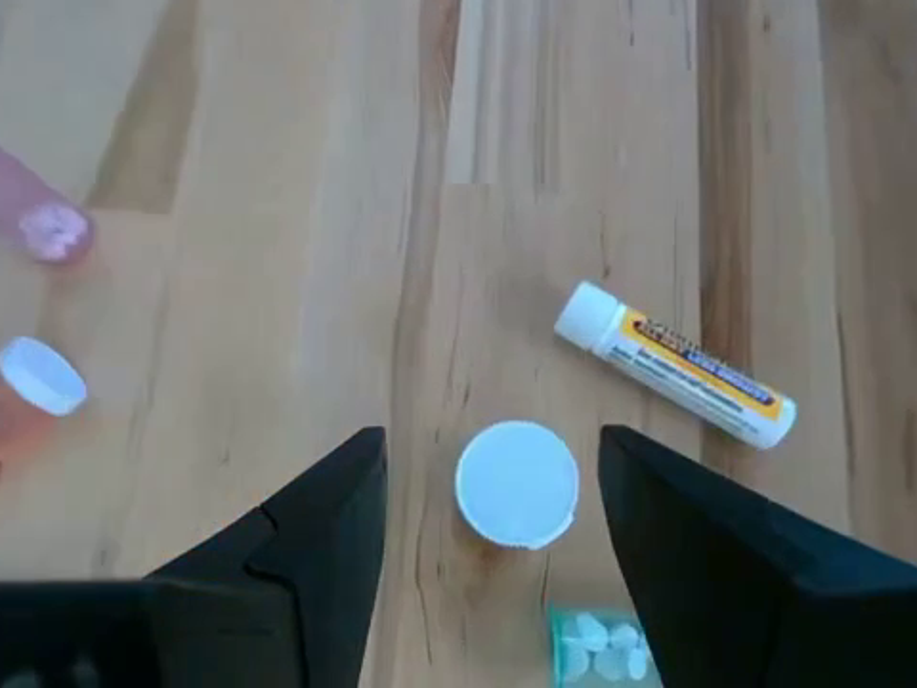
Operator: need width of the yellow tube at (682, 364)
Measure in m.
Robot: Approx. 0.018m.
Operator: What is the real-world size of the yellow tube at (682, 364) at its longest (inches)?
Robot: Approx. 2.9in.
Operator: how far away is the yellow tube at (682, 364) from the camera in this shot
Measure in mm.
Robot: Approx. 178mm.
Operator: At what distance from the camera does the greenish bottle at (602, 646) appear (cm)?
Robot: Approx. 17.4cm.
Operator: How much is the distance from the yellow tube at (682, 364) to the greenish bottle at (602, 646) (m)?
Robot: Approx. 0.084m.
